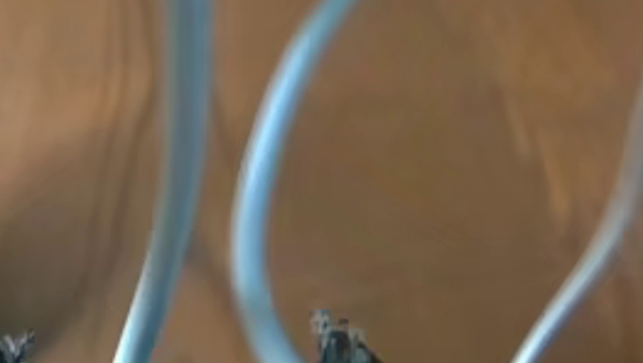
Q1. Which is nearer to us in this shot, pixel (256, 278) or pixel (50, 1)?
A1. Pixel (256, 278).

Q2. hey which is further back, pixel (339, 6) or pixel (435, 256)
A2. Pixel (339, 6).

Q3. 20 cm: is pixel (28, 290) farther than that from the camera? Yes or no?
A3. Yes.

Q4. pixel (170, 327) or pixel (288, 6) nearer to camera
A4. Pixel (170, 327).

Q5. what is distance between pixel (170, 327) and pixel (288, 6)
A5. 32.4 cm.

